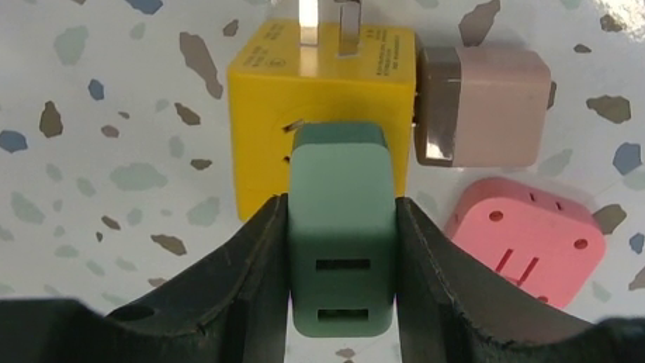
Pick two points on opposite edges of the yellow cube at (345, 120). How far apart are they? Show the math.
True span ≈ 5.7 cm
Edges: (231, 120), (411, 120)
Span in pixels = 411 - 231 = 180 px
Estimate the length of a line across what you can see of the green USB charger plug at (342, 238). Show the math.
True span ≈ 5.4 cm
Edges: (342, 123), (342, 335)
Span in pixels = 335 - 123 = 212 px
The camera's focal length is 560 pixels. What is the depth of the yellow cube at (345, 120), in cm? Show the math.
Distance = focal length × true span / span in pixels = 560 × 5.7 / 180 = 17.7 cm
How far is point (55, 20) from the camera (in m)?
0.230
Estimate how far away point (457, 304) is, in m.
0.077
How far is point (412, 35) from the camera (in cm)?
20.2
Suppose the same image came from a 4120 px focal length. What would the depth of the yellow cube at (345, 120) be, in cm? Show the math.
Distance = focal length × true span / span in pixels = 4120 × 5.7 / 180 = 130.5 cm
